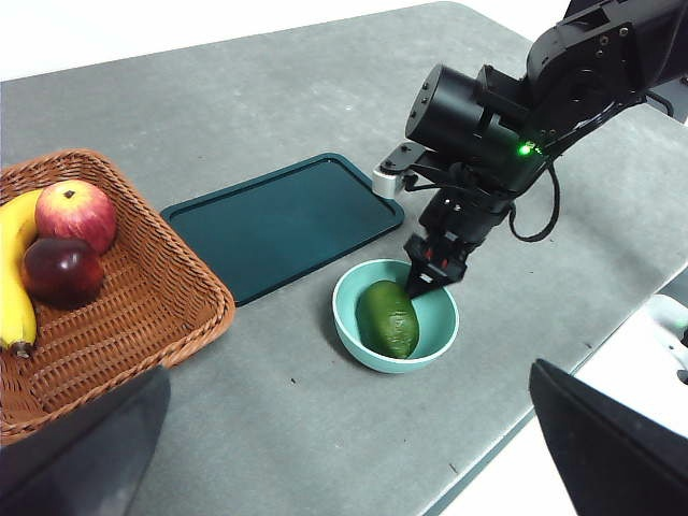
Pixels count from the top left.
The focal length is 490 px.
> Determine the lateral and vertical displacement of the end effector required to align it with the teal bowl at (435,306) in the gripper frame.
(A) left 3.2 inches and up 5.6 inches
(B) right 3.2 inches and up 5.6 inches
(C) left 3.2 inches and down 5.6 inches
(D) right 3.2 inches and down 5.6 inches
D
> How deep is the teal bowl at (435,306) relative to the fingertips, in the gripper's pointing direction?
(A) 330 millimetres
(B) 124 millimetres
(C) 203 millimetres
A
